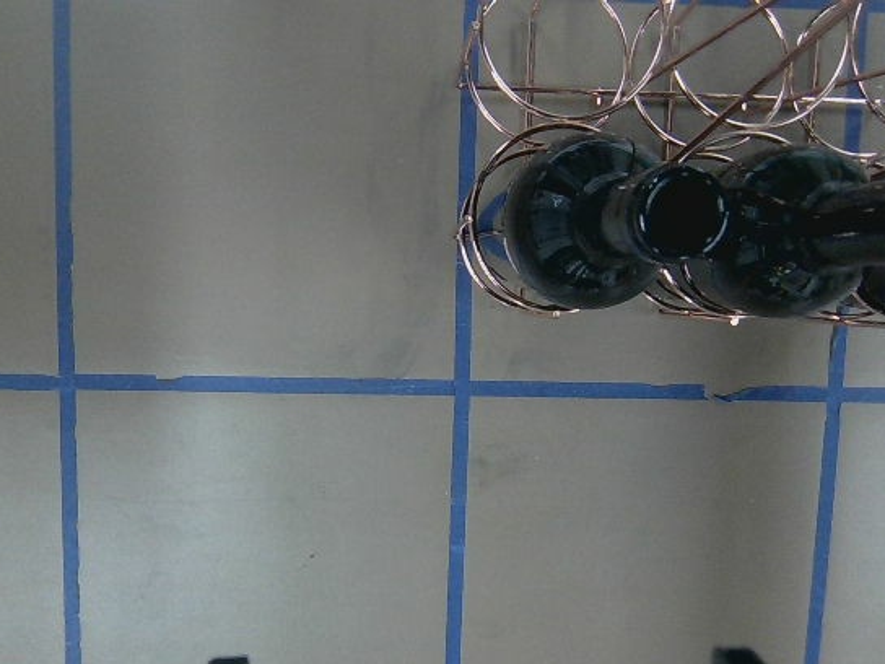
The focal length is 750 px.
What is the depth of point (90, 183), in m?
0.452
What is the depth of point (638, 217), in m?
0.215
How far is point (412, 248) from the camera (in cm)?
46.1
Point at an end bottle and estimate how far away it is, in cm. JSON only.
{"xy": [588, 220], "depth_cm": 27.1}
